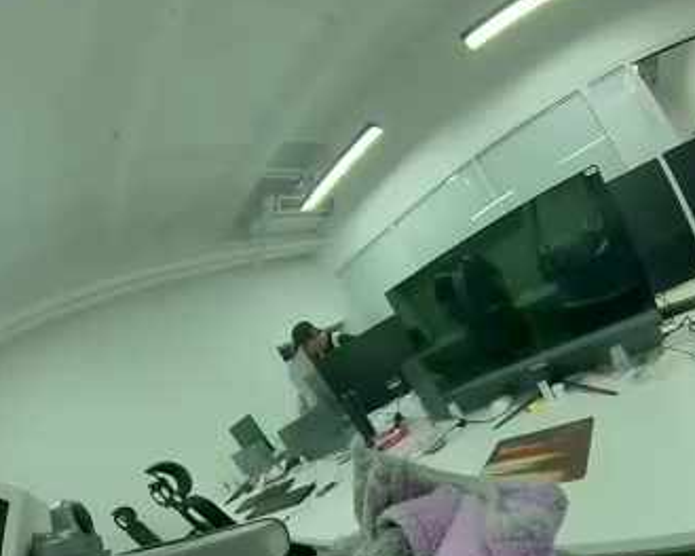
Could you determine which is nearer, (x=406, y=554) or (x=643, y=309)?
(x=406, y=554)

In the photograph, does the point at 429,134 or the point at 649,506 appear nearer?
the point at 649,506

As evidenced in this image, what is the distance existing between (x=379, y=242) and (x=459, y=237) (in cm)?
111.6

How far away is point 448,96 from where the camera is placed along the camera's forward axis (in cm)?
332.8

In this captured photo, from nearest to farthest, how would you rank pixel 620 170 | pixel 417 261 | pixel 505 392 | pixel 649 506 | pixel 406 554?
pixel 406 554 < pixel 649 506 < pixel 505 392 < pixel 620 170 < pixel 417 261

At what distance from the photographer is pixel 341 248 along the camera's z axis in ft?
15.338

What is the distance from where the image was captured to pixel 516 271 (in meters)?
0.680

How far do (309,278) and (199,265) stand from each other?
151.1cm

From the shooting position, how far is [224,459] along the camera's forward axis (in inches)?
111.15

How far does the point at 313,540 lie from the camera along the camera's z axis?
68.1 cm

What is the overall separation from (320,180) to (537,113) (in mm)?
2172

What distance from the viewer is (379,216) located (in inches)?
164.79

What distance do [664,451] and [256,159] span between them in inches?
155.46

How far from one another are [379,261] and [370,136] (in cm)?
166.7

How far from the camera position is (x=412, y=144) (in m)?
3.709

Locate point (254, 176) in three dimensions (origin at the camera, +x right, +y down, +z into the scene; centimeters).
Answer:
(-104.1, -113.5, 382.3)

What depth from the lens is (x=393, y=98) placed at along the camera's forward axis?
373.6 centimetres

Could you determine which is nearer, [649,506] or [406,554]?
[406,554]

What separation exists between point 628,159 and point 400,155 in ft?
7.883

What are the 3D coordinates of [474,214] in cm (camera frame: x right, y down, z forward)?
(130.0, -73.2, 335.3)

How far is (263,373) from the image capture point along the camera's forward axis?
3576mm

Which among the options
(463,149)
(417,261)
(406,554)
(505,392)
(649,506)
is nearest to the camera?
(406,554)

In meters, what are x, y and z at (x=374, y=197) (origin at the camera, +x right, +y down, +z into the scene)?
(0.315, -1.004, 4.188)
